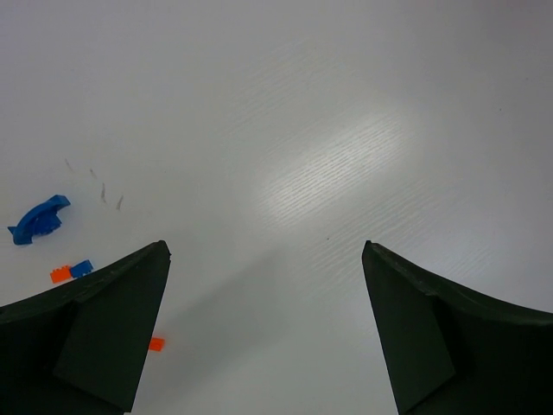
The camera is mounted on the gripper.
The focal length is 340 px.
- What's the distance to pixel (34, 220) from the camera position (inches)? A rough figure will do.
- 11 in
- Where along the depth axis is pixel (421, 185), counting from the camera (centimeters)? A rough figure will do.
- 34 cm
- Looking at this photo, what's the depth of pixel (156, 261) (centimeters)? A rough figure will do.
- 14 cm
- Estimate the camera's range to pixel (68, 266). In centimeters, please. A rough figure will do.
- 30 cm
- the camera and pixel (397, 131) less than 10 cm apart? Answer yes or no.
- No
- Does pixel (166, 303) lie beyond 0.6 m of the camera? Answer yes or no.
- No
